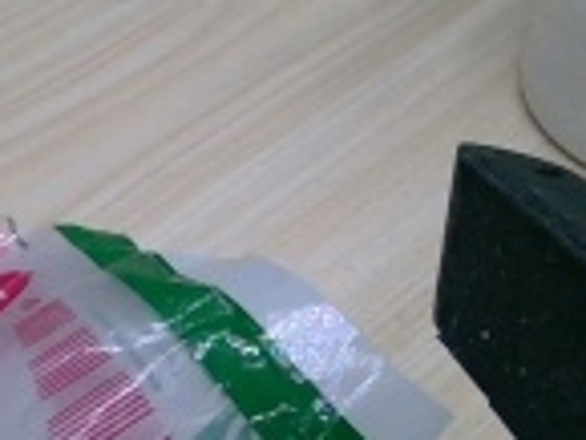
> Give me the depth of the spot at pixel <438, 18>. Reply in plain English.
The spot at pixel <438, 18> sits about 27.5 cm away.
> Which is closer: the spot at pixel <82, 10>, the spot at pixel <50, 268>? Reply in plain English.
It looks like the spot at pixel <50, 268> is nearer.
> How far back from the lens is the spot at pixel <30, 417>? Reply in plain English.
Roughly 13.3 cm.
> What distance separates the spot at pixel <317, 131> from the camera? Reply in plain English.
Depth: 24.1 cm.
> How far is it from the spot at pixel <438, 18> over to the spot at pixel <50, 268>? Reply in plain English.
Around 16.1 cm.
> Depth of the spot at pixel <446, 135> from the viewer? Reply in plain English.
That's 24.3 cm.
